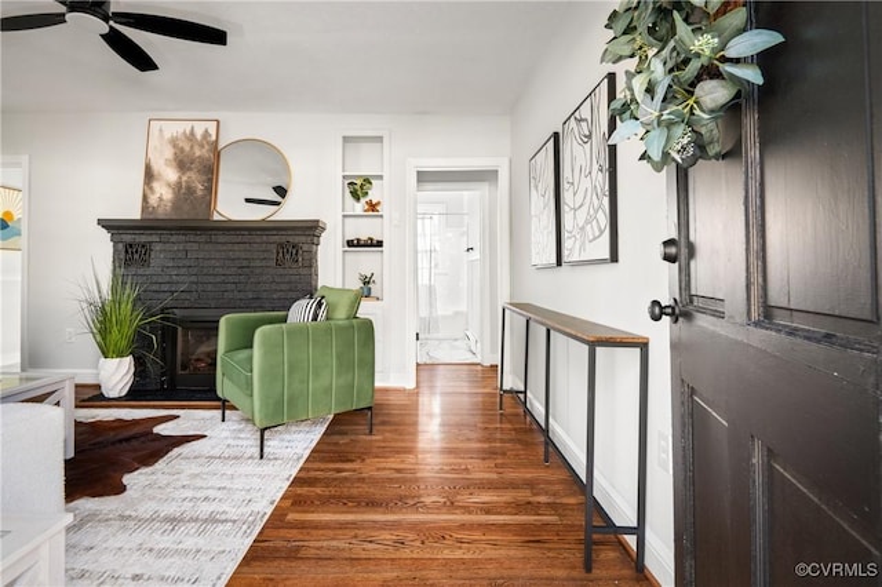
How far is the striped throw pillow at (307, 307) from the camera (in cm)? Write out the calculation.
Edges: (288, 311), (327, 309)
Actual span ≈ 26.0 cm
Span in the image = √((327 − 288)² + (311 − 309)²) = 39 px
Focal length ≈ 410 px
Depth = focal length × actual span ÷ span in the image = 410 × 26.0 ÷ 39 = 273.3 cm
